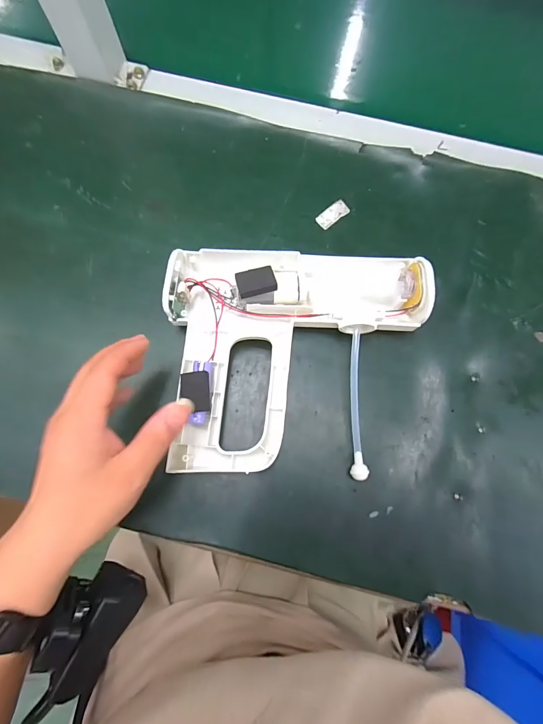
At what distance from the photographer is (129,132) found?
36.0 cm

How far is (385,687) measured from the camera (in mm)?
181

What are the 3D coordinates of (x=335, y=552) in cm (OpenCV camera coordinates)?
(5.0, 14.9, 27.5)

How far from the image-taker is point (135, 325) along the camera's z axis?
321mm

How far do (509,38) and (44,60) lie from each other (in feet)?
3.638

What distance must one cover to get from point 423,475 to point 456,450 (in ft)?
0.127

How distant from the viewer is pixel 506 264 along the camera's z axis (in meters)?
0.335

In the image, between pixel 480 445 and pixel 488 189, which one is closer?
pixel 480 445

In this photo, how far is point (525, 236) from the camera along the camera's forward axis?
34.2 centimetres

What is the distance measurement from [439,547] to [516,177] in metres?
0.353

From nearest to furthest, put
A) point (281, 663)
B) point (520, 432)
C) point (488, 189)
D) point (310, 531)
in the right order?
point (281, 663) → point (310, 531) → point (520, 432) → point (488, 189)

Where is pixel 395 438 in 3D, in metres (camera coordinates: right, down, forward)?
(0.106, 0.066, 0.300)

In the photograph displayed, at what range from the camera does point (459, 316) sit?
324 millimetres

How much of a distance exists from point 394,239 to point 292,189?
4.44 inches

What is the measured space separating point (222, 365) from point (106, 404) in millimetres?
98

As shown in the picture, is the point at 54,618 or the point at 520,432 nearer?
the point at 54,618

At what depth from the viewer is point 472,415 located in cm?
30.6

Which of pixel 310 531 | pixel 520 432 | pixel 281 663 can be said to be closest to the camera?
pixel 281 663

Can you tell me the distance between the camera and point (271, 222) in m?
0.342

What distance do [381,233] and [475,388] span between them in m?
0.170

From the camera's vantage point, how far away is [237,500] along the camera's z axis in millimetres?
283

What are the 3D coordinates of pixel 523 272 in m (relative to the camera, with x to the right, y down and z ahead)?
(0.240, -0.085, 0.335)

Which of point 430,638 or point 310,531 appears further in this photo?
point 430,638
